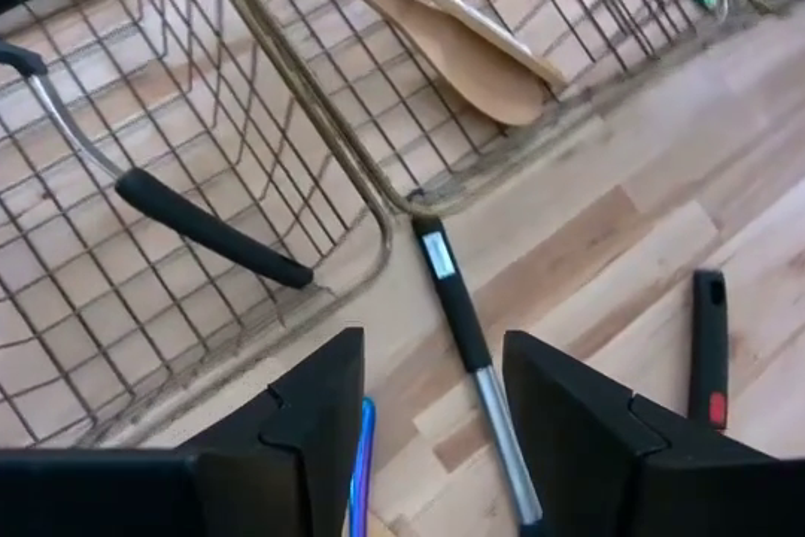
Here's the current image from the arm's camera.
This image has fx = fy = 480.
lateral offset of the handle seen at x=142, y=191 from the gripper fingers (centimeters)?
14.2 centimeters to the left.
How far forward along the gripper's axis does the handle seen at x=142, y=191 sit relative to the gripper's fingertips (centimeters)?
15.7 centimeters.
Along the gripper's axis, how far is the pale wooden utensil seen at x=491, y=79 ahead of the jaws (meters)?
0.279 meters.
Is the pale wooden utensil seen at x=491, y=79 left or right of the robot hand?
Right.
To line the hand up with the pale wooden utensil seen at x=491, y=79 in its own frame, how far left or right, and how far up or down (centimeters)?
6.2 centimeters to the right and 6.8 centimeters up.
